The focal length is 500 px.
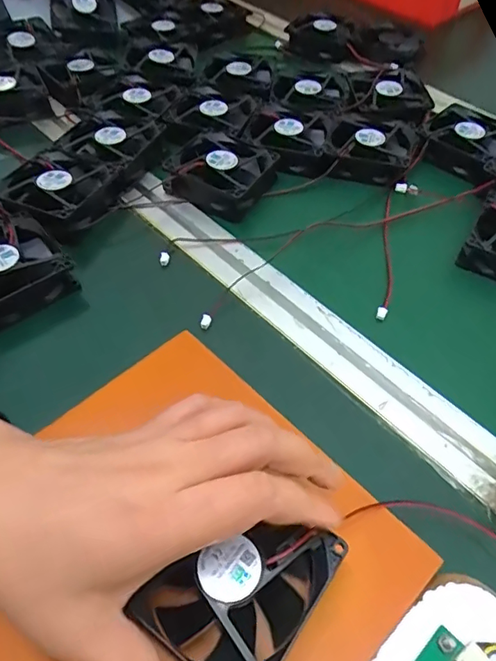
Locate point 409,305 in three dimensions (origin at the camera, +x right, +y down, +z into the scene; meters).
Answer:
(0.154, -0.024, 0.475)

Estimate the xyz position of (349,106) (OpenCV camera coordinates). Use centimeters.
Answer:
(10.6, -23.4, 52.0)

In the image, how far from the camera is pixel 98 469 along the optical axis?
0.199m

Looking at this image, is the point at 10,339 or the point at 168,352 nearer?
the point at 168,352

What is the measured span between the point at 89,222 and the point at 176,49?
0.310m

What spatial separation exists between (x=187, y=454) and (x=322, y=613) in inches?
4.16

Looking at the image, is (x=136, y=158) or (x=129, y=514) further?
(x=136, y=158)

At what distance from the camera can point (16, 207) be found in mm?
401

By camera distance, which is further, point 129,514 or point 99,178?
point 99,178

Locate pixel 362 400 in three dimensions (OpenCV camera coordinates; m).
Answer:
(0.075, 0.046, 0.328)

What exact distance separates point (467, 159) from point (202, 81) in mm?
291

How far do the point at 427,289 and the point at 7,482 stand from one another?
38.8 cm

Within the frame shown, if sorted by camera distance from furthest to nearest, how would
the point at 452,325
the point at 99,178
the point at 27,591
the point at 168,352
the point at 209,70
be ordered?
the point at 209,70 → the point at 452,325 → the point at 99,178 → the point at 168,352 → the point at 27,591

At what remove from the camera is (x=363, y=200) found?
17.90 inches

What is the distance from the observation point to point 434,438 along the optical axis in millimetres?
312

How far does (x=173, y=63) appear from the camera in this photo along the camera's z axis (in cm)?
57.4

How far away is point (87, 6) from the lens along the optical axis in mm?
603

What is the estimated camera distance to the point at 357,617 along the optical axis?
0.235m

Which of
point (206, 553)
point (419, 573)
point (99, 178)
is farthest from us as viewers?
point (99, 178)

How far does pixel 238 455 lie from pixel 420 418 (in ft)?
0.537

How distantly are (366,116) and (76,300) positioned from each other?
34.2cm

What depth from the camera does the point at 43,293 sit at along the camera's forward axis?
0.359 meters

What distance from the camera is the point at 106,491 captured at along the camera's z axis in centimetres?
19.3
